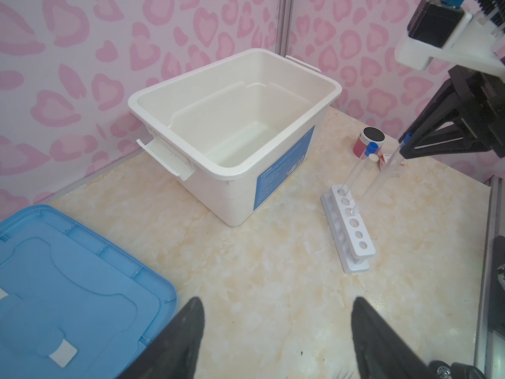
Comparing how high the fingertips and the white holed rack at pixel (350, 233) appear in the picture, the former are lower.
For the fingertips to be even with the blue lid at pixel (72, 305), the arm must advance 5.6 in.
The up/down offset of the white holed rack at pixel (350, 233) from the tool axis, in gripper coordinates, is 5.8 in down.
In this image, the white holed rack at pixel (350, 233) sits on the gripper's right.
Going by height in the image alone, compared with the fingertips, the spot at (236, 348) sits lower.
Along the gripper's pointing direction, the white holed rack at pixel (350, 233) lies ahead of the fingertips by 9.2 in.
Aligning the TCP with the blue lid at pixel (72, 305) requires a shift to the left.
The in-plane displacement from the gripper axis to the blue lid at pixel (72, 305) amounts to 11.2 in left and 7.5 in down.
